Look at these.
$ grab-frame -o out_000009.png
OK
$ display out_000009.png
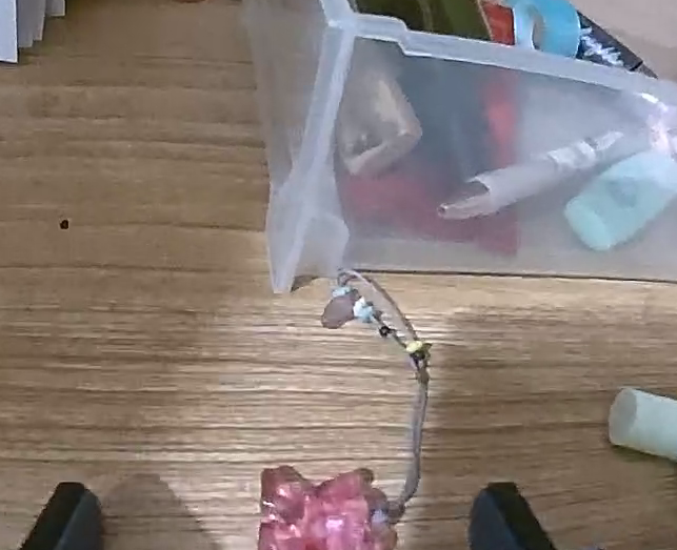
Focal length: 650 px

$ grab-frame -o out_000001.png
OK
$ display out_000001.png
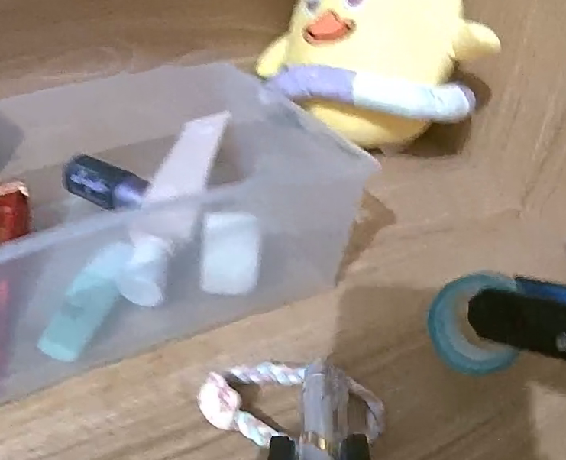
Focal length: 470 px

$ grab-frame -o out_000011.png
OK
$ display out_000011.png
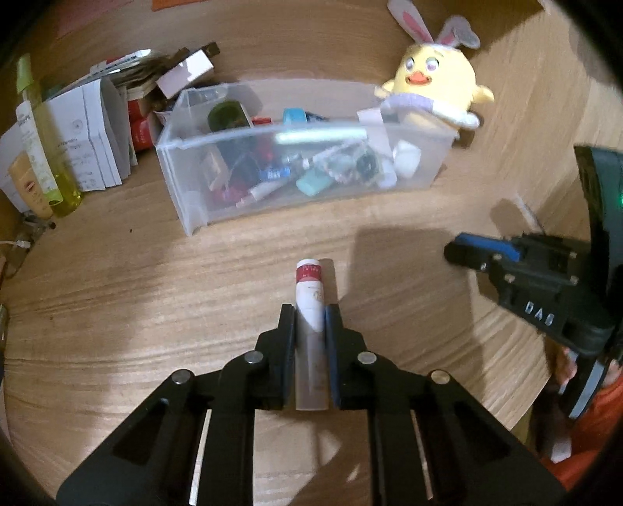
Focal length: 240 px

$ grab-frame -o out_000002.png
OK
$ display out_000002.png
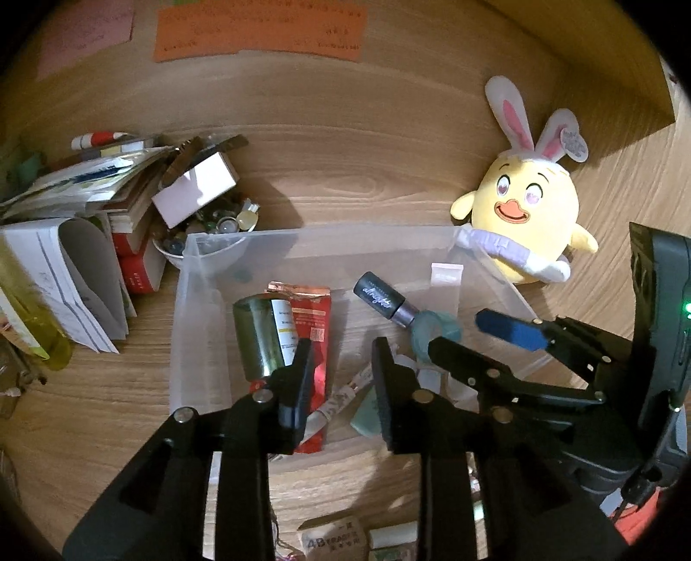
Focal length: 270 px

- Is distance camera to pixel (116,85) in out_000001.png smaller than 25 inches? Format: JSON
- {"estimate": true}
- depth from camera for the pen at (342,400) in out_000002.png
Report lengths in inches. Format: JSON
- {"estimate_in": 6.6}
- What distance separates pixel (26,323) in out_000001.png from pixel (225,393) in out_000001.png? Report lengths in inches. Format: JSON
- {"estimate_in": 3.2}
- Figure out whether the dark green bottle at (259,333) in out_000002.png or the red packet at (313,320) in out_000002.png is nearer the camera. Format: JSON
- {"estimate": "dark green bottle"}
